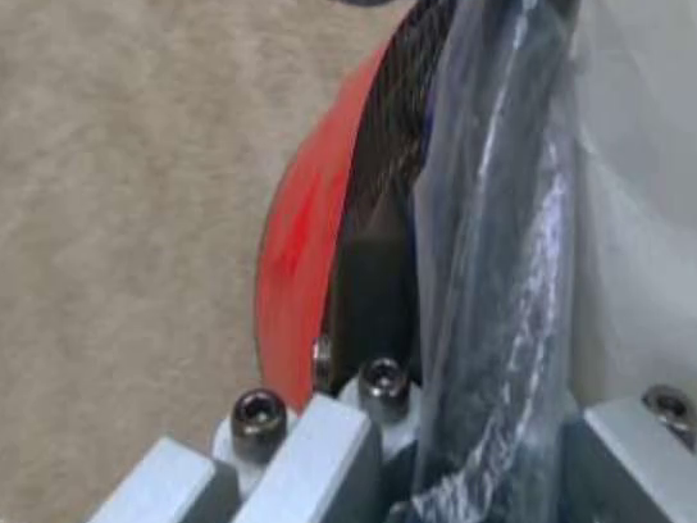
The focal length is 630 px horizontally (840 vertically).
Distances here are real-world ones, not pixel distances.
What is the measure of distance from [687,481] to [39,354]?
0.385 meters

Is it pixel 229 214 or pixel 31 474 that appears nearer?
pixel 31 474

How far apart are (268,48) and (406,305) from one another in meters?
0.395

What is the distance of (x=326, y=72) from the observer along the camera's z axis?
49.4cm

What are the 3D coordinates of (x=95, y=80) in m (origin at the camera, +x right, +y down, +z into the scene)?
(-0.178, -0.096, 0.439)

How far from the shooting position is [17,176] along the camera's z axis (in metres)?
0.407

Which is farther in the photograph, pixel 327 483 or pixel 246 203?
pixel 246 203

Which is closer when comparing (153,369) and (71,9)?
(153,369)

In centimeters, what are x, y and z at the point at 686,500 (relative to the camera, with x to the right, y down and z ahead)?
(4.2, 2.2, 7.8)

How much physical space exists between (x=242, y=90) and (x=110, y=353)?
0.171 m

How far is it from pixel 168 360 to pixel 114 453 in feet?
0.170

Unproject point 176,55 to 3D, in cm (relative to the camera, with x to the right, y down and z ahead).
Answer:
(-12.8, -11.4, 46.0)

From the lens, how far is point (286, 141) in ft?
1.542

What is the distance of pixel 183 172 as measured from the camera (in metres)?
0.441

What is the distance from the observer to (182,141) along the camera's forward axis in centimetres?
44.5

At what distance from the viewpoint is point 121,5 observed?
45.8cm

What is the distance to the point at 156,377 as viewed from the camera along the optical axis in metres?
0.403

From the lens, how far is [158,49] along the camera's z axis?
45.7cm

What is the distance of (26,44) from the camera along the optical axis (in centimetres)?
43.1

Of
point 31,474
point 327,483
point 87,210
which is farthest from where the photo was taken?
point 87,210

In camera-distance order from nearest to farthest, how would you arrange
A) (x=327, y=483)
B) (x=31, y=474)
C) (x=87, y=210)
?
(x=327, y=483)
(x=31, y=474)
(x=87, y=210)

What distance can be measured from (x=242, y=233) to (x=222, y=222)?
1.5 cm

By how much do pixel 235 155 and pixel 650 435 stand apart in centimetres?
39.4
